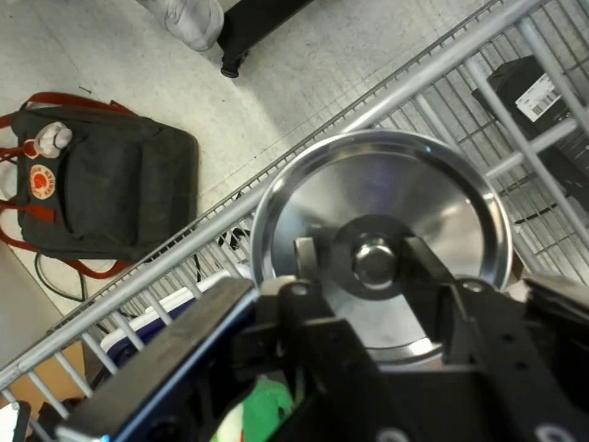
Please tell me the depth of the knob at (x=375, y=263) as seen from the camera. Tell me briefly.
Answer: About 7.0 inches from the camera.
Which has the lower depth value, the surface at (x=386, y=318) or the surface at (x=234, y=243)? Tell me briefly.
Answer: Looks like the surface at (x=386, y=318).
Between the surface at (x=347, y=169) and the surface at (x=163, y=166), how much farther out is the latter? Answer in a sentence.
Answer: The surface at (x=163, y=166) is farther by 25.7 inches.
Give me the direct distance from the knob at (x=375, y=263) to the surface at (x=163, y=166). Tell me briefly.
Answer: Close to 28.6 inches.
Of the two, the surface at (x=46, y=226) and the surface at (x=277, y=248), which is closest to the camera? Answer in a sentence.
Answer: The closer one is the surface at (x=277, y=248).
